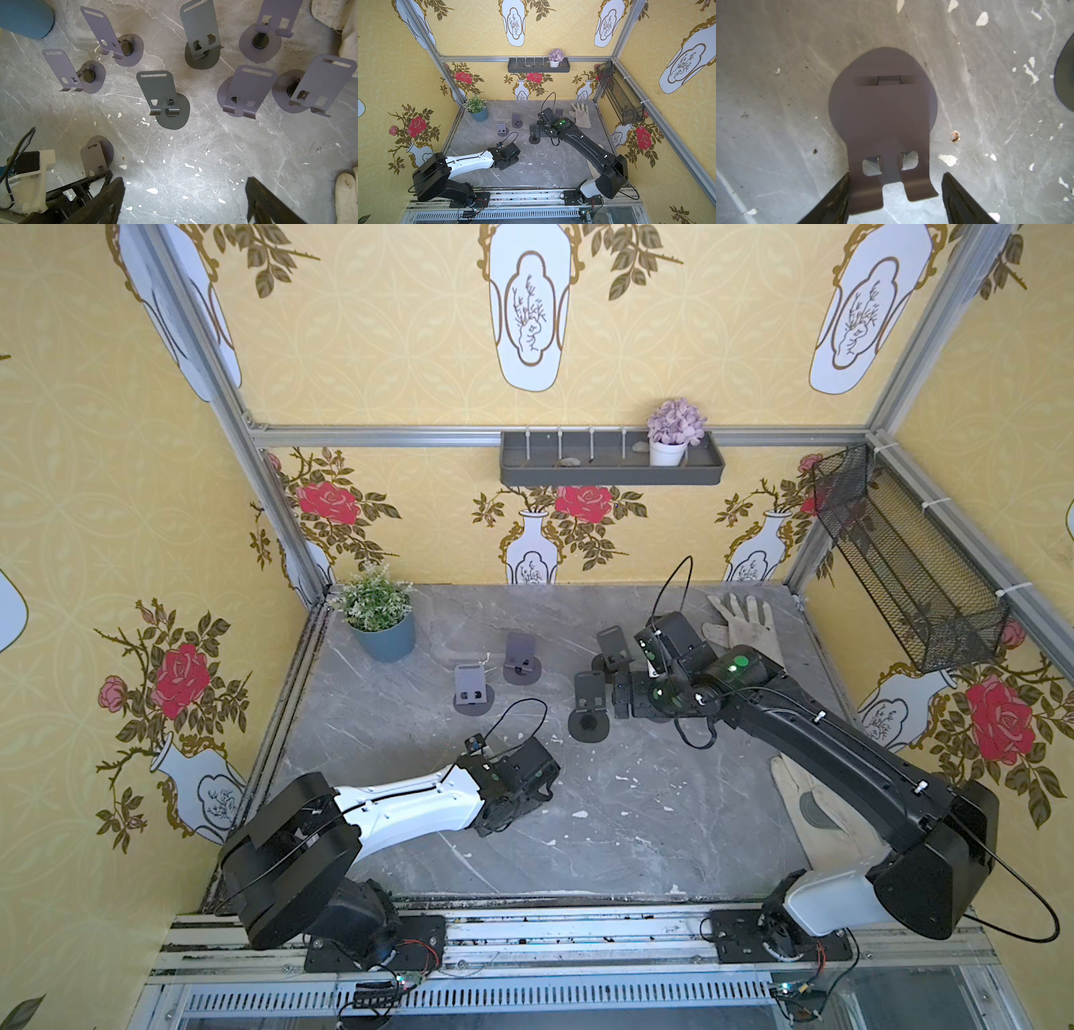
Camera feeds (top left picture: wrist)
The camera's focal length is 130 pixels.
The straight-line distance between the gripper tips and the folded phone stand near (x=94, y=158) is 11.5 in.
